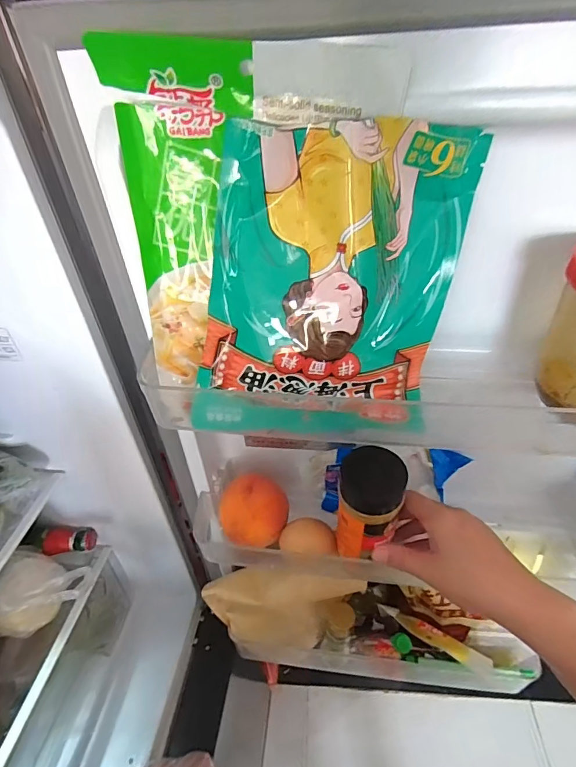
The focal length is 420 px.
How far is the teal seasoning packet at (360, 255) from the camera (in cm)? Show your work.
Endpoints: (339, 120), (339, 428)
True size ≈ 20.3 cm
Apparent size = 428 - 120 = 308 px
Distance from the camera = focal length * true size / apparent size = 420 * 20.3 / 308 = 27.7 cm
